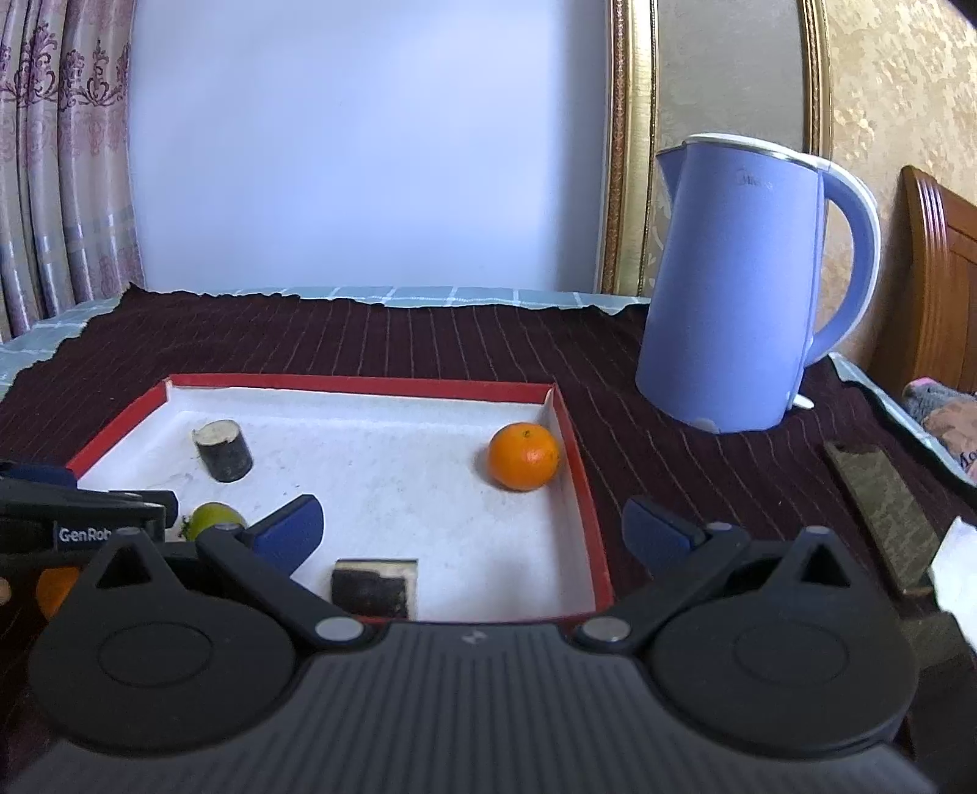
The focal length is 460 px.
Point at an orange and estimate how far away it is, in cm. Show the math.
Position in the image: (524, 451)
Edges: (488, 456), (559, 456)
Size in pixels = 559 - 488 = 71 px
Physical size ≈ 4.1 cm
Depth = focal length * physical size / size in pixels = 460 * 4.1 / 71 = 26.6 cm
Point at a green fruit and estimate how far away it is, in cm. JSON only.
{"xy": [215, 508], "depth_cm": 19.8}
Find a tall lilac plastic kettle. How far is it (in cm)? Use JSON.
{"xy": [731, 340], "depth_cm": 30.0}
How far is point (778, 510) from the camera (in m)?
0.237
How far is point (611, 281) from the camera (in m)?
0.718
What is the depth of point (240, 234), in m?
0.921
